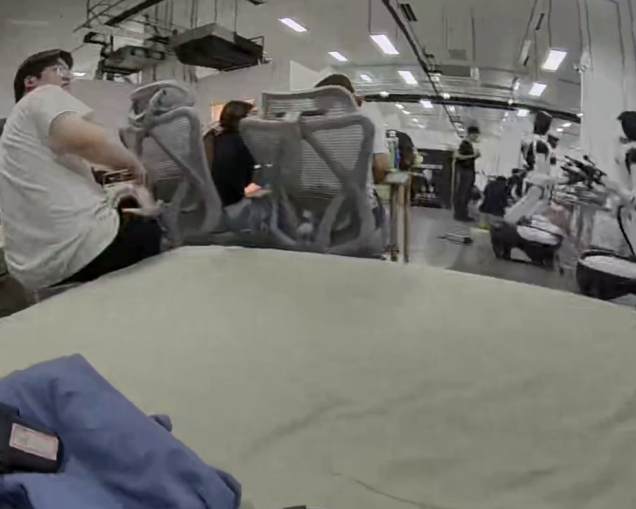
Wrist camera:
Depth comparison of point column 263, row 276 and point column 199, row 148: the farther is point column 199, row 148.
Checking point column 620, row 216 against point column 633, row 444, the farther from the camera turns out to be point column 620, row 216.
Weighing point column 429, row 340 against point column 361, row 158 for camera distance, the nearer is point column 429, row 340.
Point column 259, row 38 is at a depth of 6.79 m.
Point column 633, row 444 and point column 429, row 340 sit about 0.34 m from each other.
